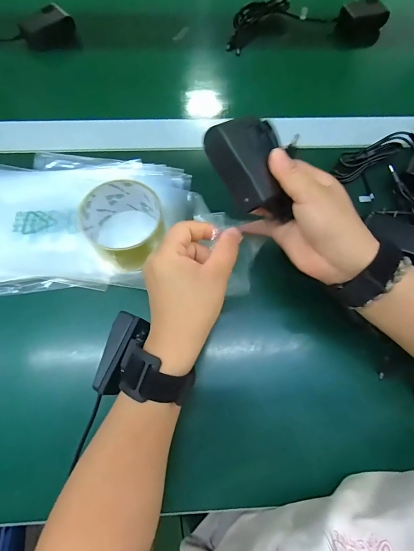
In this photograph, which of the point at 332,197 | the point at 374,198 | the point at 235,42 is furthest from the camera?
the point at 235,42

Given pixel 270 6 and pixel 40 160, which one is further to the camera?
pixel 270 6

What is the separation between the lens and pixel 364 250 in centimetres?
23.7

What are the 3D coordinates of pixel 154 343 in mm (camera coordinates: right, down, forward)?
(-40, 52, 242)

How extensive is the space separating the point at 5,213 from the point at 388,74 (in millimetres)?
1141

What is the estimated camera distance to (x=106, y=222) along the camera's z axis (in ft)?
1.194

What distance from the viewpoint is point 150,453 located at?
245 millimetres

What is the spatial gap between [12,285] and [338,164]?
1.359ft

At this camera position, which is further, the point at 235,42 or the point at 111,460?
the point at 235,42

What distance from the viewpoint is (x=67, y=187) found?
38.1 centimetres

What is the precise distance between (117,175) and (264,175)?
0.211 m

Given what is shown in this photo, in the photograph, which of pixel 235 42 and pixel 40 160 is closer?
pixel 40 160

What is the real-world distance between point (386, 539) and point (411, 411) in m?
0.151

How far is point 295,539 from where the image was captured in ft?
0.650

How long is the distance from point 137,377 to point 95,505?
9.3 cm

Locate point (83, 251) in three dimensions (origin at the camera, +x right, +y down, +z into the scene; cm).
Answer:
(-14.1, -2.8, 35.7)

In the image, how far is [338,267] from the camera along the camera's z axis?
0.245 meters

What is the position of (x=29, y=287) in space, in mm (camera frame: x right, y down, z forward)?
(-194, 13, 342)

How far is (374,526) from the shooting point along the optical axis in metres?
0.203

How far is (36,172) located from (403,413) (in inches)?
19.49

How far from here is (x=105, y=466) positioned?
235mm

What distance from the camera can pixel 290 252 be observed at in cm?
28.0

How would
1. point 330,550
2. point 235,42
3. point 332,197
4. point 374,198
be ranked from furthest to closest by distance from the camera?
point 235,42 > point 374,198 > point 332,197 > point 330,550
